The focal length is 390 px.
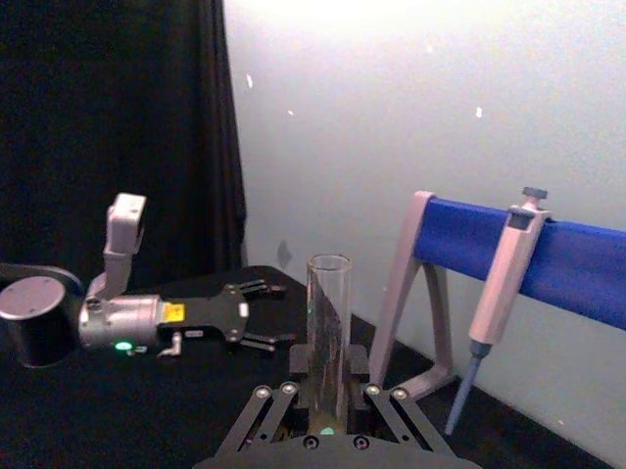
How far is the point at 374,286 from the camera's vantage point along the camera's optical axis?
0.679 metres

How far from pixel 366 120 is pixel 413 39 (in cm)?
14.0

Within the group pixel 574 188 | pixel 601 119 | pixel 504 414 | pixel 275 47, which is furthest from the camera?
pixel 275 47

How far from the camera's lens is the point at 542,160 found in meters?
0.417

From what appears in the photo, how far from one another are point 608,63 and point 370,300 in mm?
467

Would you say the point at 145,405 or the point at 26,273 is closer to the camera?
the point at 26,273

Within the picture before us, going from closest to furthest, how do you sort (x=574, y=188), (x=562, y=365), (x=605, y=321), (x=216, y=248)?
(x=605, y=321) → (x=574, y=188) → (x=562, y=365) → (x=216, y=248)

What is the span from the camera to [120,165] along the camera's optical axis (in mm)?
907

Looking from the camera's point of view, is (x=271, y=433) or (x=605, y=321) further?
(x=605, y=321)

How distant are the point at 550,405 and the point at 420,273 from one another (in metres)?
0.228

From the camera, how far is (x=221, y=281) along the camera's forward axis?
0.881m

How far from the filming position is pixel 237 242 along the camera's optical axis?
1.078 meters

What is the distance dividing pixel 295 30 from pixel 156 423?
70.2cm

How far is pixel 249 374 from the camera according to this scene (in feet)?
1.786

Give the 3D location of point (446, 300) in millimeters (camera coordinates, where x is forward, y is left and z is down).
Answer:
(484, -167, 82)

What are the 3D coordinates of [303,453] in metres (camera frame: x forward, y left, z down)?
(0.097, 0.002, 0.056)

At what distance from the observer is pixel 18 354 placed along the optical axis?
384 millimetres

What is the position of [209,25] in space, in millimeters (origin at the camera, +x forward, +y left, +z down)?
(948, 258, -518)

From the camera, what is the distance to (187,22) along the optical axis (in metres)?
0.934

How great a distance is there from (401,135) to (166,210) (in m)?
0.663

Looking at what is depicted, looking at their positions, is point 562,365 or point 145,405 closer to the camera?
point 562,365

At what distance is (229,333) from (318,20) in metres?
0.565

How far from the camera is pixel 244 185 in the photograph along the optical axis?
1.037 m
